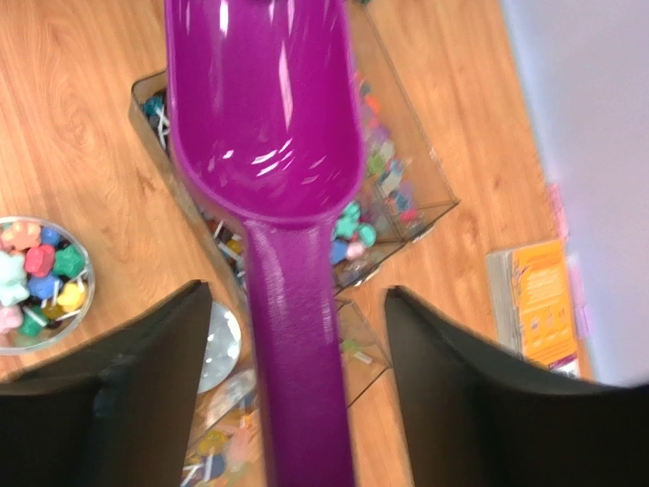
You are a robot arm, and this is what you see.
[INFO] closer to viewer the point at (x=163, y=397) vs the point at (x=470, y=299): point at (x=163, y=397)
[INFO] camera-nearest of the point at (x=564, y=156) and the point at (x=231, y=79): point at (x=231, y=79)
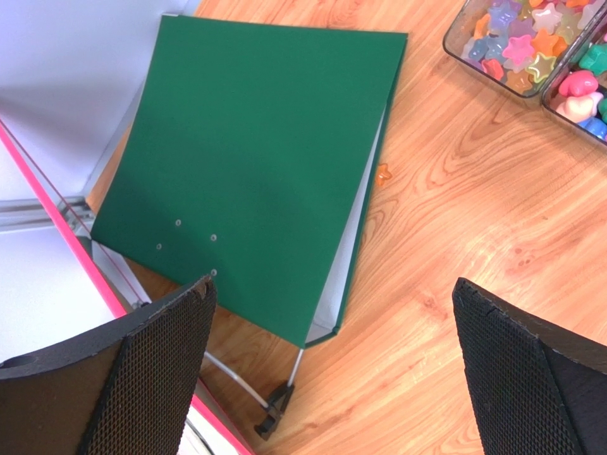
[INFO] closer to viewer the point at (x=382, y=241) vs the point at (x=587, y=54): point at (x=587, y=54)
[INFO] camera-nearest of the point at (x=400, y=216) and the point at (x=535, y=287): point at (x=535, y=287)
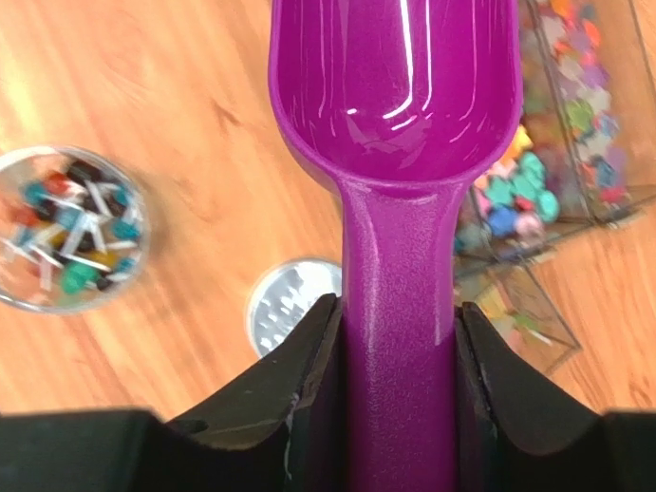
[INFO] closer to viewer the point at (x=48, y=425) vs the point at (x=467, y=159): point at (x=48, y=425)
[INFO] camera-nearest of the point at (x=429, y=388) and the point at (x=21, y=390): point at (x=429, y=388)
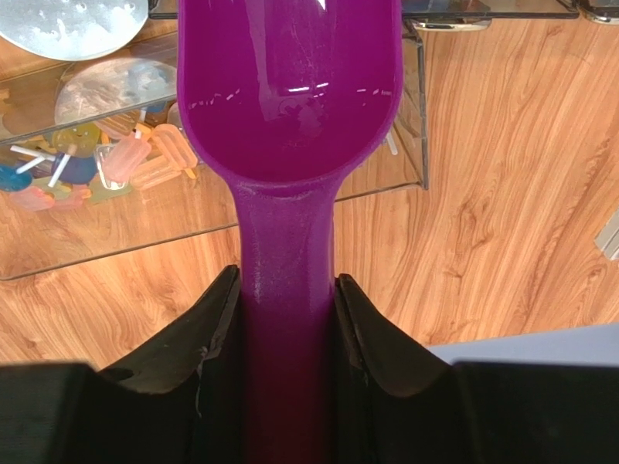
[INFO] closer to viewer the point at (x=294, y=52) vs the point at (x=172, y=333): point at (x=172, y=333)
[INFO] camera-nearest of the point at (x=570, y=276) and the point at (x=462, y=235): point at (x=462, y=235)
